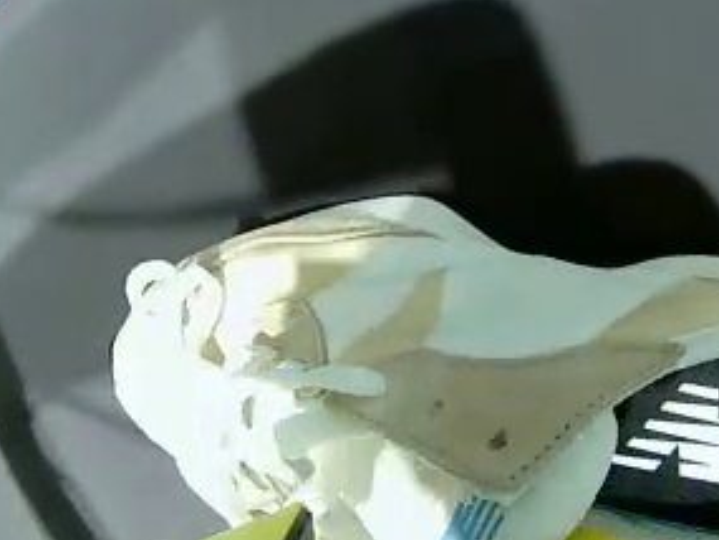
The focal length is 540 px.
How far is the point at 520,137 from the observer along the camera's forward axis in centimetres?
17.8

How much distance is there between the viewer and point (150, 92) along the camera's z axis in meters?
0.246

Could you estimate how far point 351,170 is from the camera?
0.677 ft

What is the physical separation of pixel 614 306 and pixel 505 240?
0.269ft

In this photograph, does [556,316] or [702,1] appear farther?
[702,1]

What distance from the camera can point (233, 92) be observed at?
0.225 metres

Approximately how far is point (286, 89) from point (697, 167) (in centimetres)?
16.1

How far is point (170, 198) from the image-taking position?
246 millimetres

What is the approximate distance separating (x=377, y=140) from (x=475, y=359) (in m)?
0.120

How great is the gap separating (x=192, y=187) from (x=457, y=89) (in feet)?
0.419

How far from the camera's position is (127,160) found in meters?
0.257

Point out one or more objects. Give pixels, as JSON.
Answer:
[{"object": "laces", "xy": [281, 389]}]

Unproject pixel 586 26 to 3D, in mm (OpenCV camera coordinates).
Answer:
(76, -88, 163)

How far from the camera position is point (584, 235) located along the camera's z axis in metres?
0.173

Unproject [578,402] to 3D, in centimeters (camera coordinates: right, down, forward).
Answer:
(3.9, 2.4, 8.8)

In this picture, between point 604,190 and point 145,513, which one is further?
point 145,513

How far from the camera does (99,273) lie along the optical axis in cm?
27.6

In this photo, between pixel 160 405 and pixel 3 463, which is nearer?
pixel 160 405
